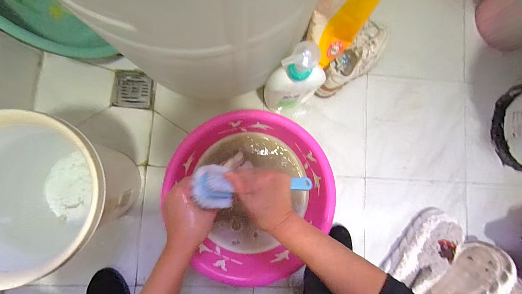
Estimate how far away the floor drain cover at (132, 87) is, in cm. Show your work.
Edge pixels: (112, 90), (154, 89)
Real span ~ 11.7 cm
Span in the image = sqrt((154 - 112)**2 + (90 - 89)**2) = 42 px
Focal length ~ 220 px
Distance from the camera = focal length * real span / span in the image = 220 * 11.7 / 42 = 61.3 cm
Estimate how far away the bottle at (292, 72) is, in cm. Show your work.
Edge pixels: (320, 51), (266, 107)
Real span ~ 17.4 cm
Span in the image = sqrt((320 - 266)**2 + (107 - 51)**2) = 78 px
Distance from the camera = focal length * real span / span in the image = 220 * 17.4 / 78 = 49.1 cm
